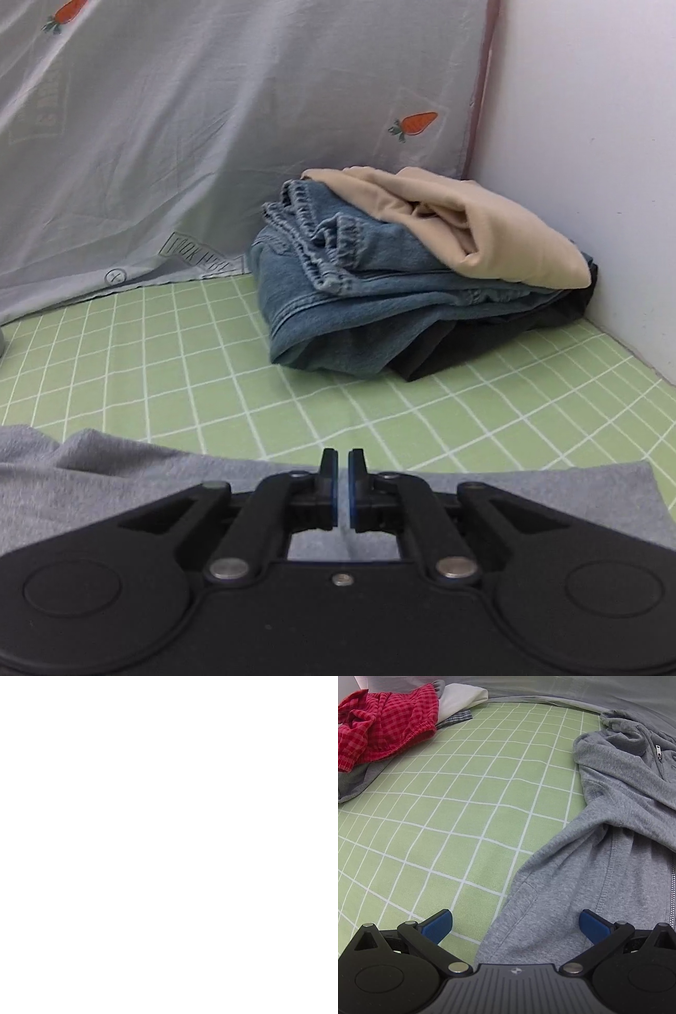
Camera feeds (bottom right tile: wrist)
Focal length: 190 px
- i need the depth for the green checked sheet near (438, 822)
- 21.3 centimeters.
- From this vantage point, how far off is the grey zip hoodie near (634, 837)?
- 16.3 centimeters.
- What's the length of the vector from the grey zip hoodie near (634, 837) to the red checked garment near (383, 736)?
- 41.3 centimeters.
